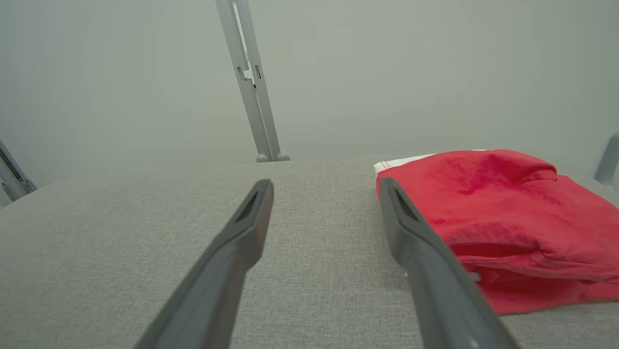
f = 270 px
Would you say point [208, 301] is behind point [399, 239], depth-wise, from the camera's view? Return a boolean. -> False
Could you figure out which of point [442, 174] and point [61, 111] is farther away? -> point [61, 111]
Relative to the camera, is point [63, 9] farther off than point [438, 201]? Return a boolean. -> True
Say the depth of point [336, 346]. Report lengths in centimetres. Digits only. -> 20.7
